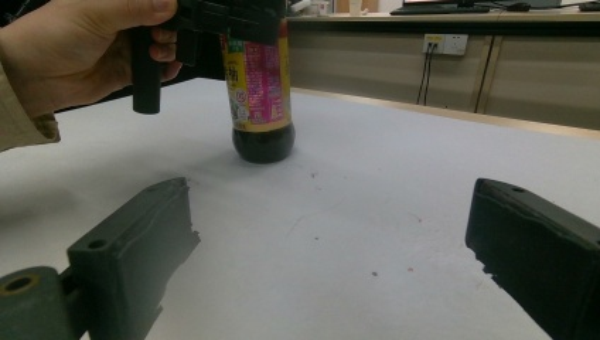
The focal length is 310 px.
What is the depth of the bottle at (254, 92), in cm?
29.0
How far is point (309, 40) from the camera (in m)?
1.660
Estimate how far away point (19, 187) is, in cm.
29.0
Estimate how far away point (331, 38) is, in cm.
159.4
